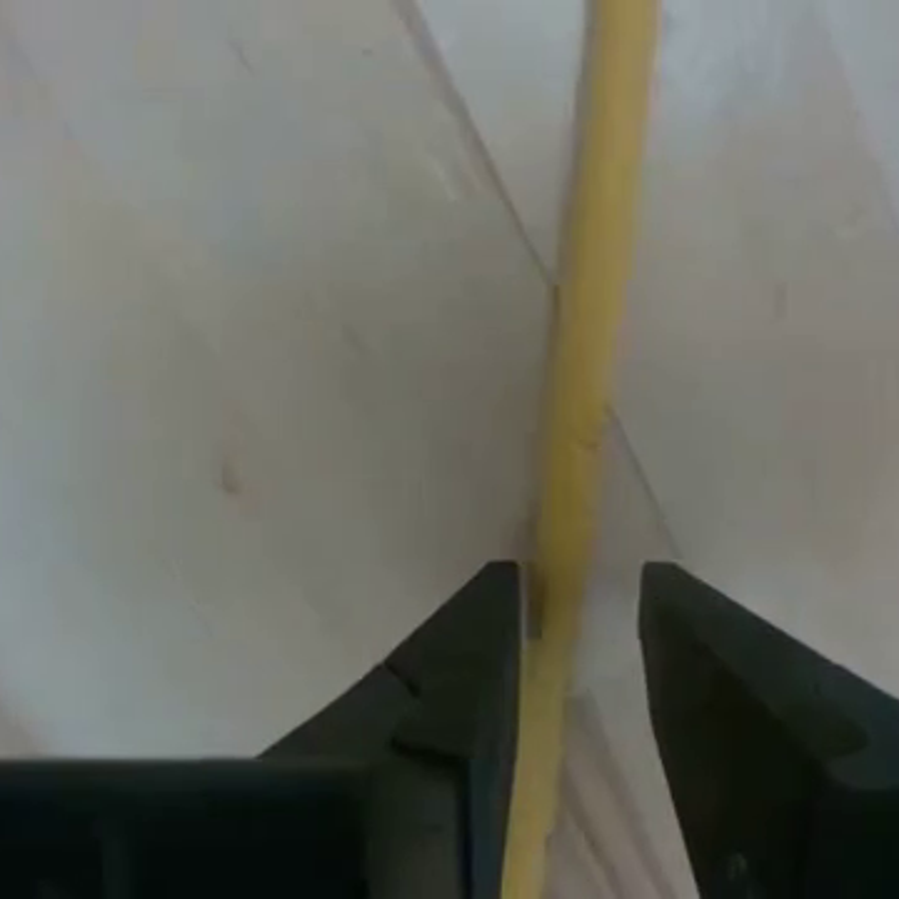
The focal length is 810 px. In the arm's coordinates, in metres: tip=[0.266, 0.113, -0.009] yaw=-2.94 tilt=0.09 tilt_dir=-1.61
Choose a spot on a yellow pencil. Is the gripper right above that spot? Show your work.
Yellow pencil: at (590, 328)
Going straight down, the gripper lands at: (579, 588)
Gap right in the image ≈ 0.001 m
Gap up in the image ≈ 0.035 m
Image right, in the arm's axes = (cos(yaw), sin(yaw)) = (cos(-2.94), sin(-2.94)) = (-0.980, -0.200)
Image up, in the arm's axes = (-sin(yaw), cos(yaw)) = (0.200, -0.980)
Move = gap right × image right + gap up × image up = 0.001 × (-0.980, -0.200) + 0.035 × (0.200, -0.980) = (0.006, -0.035) m
Target = tip + move = (0.266, 0.113) + (0.006, -0.035) = (0.272, 0.078) m
Distance to move = √(0.006² + (-0.035)²) = 0.036 m
Lined up (within 0.02 m)? 0.036 ≥ 0.02, so no
